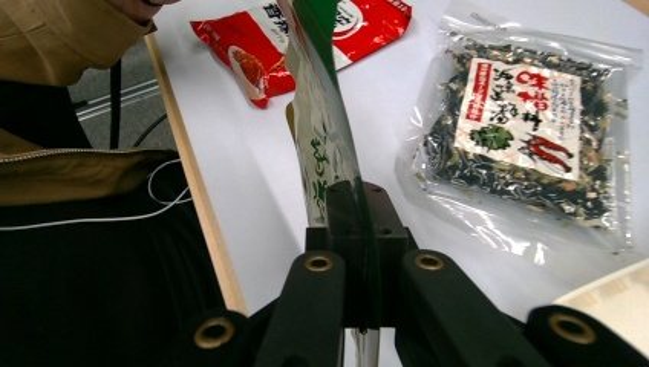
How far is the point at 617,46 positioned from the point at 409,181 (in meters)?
0.263

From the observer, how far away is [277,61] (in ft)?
1.134

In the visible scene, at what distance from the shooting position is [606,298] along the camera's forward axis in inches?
8.87

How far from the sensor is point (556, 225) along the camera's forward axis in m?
0.246

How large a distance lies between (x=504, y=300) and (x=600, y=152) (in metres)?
0.153

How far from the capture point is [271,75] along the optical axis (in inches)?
13.14

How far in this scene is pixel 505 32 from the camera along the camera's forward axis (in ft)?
1.153

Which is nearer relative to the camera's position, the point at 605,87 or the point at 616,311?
the point at 616,311

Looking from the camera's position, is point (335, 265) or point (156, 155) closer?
point (335, 265)

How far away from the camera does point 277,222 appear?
0.902 feet

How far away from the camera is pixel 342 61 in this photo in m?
0.354

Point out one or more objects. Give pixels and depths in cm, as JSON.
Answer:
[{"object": "red-and-white label", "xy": [524, 109], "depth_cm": 29.5}]

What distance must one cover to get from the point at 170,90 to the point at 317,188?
296mm

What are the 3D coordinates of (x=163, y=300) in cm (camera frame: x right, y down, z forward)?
(-13.3, 9.7, 27.3)

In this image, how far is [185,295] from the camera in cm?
28.9

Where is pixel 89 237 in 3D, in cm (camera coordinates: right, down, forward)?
(-19.1, 4.4, 26.8)

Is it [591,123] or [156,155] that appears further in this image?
[156,155]

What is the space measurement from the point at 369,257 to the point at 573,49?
381 mm
